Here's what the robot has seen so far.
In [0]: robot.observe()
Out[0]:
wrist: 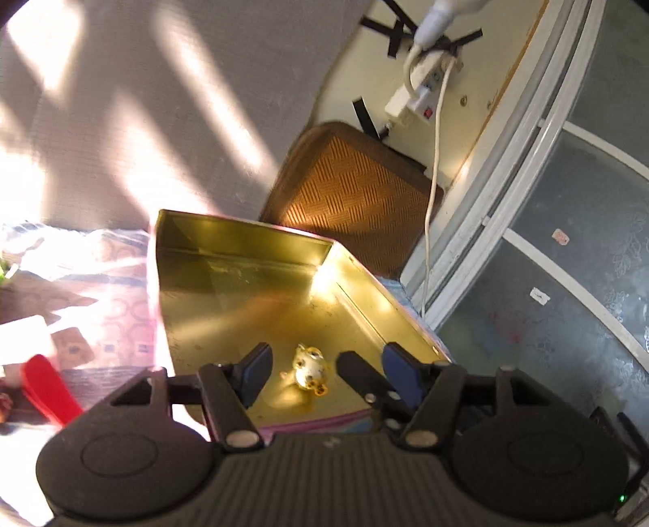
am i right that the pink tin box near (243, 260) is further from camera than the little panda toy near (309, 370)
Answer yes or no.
yes
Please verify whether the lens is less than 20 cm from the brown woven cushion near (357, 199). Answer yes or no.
no
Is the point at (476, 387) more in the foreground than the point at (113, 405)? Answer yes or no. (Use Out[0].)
no
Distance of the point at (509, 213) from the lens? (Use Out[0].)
~52.0 cm
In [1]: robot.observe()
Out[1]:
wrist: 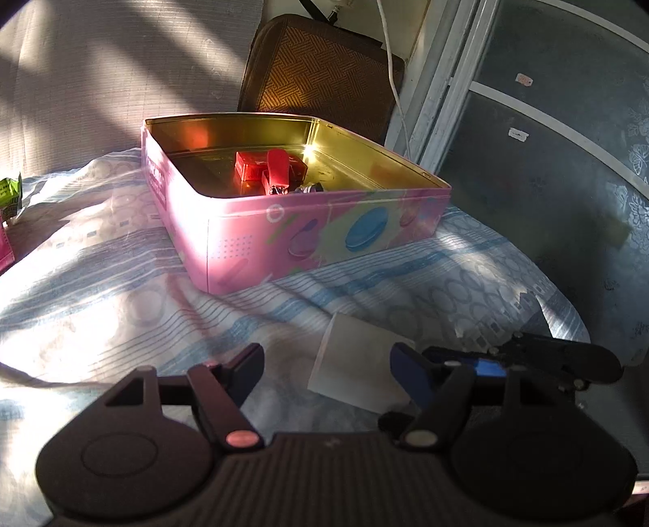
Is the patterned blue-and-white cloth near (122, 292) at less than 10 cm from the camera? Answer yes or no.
no
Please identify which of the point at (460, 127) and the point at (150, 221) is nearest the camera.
the point at (150, 221)
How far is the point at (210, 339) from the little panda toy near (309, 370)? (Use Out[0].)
~10.8 cm
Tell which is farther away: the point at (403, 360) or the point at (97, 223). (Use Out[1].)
the point at (97, 223)
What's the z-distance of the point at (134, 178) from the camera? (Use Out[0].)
~31.3 cm
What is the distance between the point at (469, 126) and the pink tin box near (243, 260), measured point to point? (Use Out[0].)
~52.9 cm
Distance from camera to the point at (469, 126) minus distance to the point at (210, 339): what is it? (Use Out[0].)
~24.9 cm
